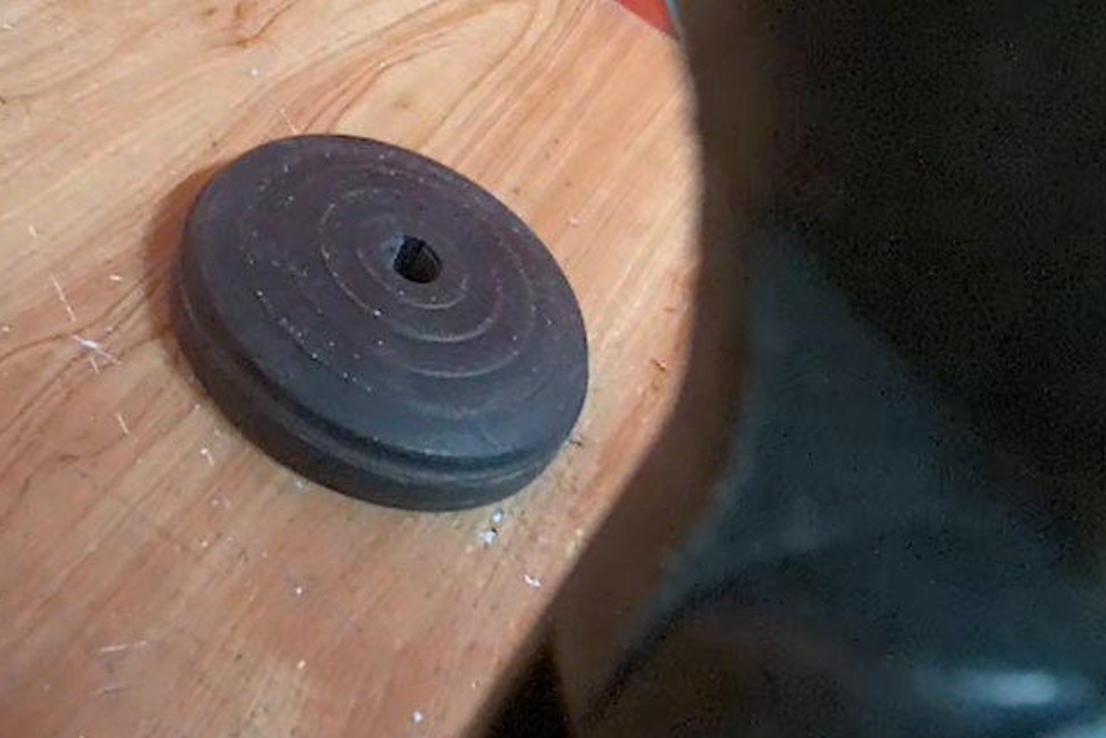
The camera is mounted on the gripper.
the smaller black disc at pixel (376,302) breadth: 104 millimetres
